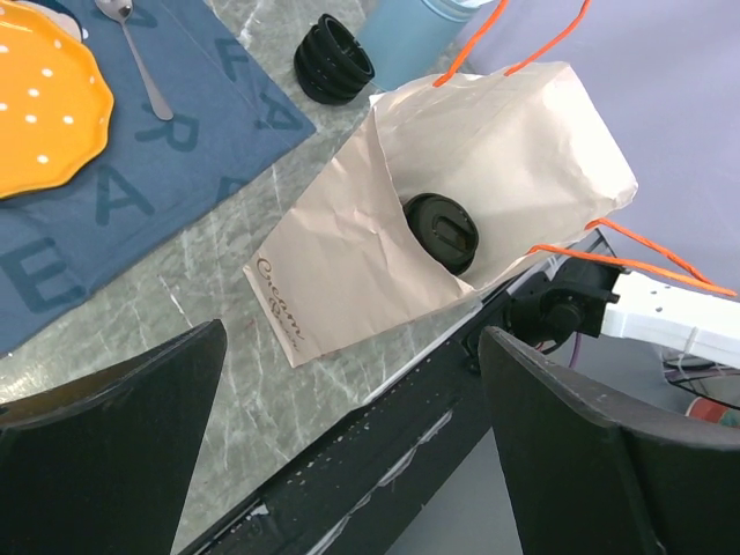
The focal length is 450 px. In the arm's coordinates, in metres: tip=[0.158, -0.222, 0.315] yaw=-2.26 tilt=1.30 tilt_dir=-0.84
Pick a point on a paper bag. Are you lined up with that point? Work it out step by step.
Paper bag: pixel (517, 147)
Going straight down, the gripper lands at: (190, 410)
Error right in the image: about 0.210 m
Error up in the image: about 0.225 m
Image right, in the arm's axes = (cos(yaw), sin(yaw)) = (cos(-2.26), sin(-2.26)) = (-0.636, -0.772)
Image up, in the arm's axes = (-sin(yaw), cos(yaw)) = (0.772, -0.636)
Move = error right * image right + error up * image up = 0.210 * (-0.636, -0.772) + 0.225 * (0.772, -0.636) = (0.040, -0.305) m
New position = tip + move = (0.158, -0.222) + (0.040, -0.305) = (0.198, -0.527) m
Distance to move = sqrt(0.040^2 + (-0.305)^2) = 0.308 m
Lined up (within 0.02 m)? 0.308 >= 0.02, so no
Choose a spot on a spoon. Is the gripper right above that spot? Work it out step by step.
Spoon: pixel (163, 112)
Going straight down, the gripper lands at: (190, 410)
Error right in the image: about -0.073 m
Error up in the image: about 0.287 m
Image right, in the arm's axes = (cos(yaw), sin(yaw)) = (cos(-2.26), sin(-2.26)) = (-0.636, -0.772)
Image up, in the arm's axes = (-sin(yaw), cos(yaw)) = (0.772, -0.636)
Move = error right * image right + error up * image up = -0.073 * (-0.636, -0.772) + 0.287 * (0.772, -0.636) = (0.268, -0.126) m
New position = tip + move = (0.158, -0.222) + (0.268, -0.126) = (0.426, -0.348) m
Distance to move = sqrt(0.268^2 + (-0.126)^2) = 0.296 m
Lined up (within 0.02 m)? 0.296 >= 0.02, so no
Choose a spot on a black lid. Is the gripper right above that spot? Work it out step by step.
Black lid: pixel (441, 224)
Going straight down, the gripper lands at: (190, 410)
Error right in the image: about 0.184 m
Error up in the image: about 0.176 m
Image right, in the arm's axes = (cos(yaw), sin(yaw)) = (cos(-2.26), sin(-2.26)) = (-0.636, -0.772)
Image up, in the arm's axes = (-sin(yaw), cos(yaw)) = (0.772, -0.636)
Move = error right * image right + error up * image up = 0.184 * (-0.636, -0.772) + 0.176 * (0.772, -0.636) = (0.019, -0.254) m
New position = tip + move = (0.158, -0.222) + (0.019, -0.254) = (0.177, -0.476) m
Distance to move = sqrt(0.019^2 + (-0.254)^2) = 0.255 m
Lined up (within 0.02 m)? 0.255 >= 0.02, so no
